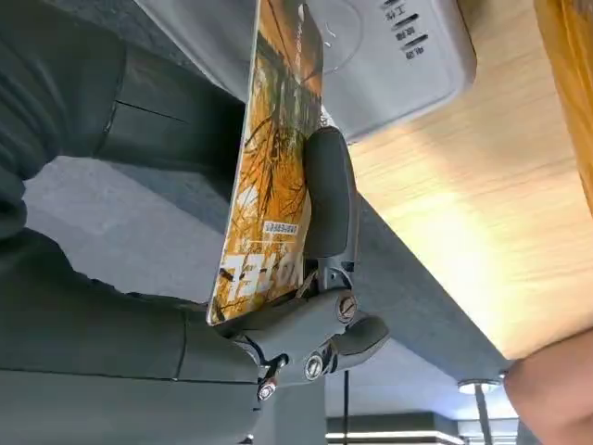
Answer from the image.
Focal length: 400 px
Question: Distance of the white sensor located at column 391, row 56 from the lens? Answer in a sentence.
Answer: Looking through the camera, the white sensor located at column 391, row 56 is about 13.8 cm away.

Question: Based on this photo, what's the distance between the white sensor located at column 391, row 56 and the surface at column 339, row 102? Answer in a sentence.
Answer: The 3D distance between the white sensor located at column 391, row 56 and the surface at column 339, row 102 comes to 2.6 cm.

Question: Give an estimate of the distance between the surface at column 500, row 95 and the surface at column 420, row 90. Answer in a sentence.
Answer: In the real scene, the surface at column 500, row 95 and the surface at column 420, row 90 are separated by 6.1 cm, point to point.

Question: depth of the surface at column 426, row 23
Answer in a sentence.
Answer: Seen from the camera, the surface at column 426, row 23 lies at a depth of 12.9 cm.

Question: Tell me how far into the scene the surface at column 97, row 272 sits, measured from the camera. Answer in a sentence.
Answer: In camera coordinates, the surface at column 97, row 272 has a depth of 216.6 cm.

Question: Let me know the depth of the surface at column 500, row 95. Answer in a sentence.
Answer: Looking through the camera, the surface at column 500, row 95 is about 18.4 cm away.

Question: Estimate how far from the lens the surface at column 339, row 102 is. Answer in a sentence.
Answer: The image puts the surface at column 339, row 102 at a depth of 15.6 cm.

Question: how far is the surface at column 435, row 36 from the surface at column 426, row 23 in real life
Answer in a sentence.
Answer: The distance of the surface at column 426, row 23 from the surface at column 435, row 36 is about 0.6 cm.

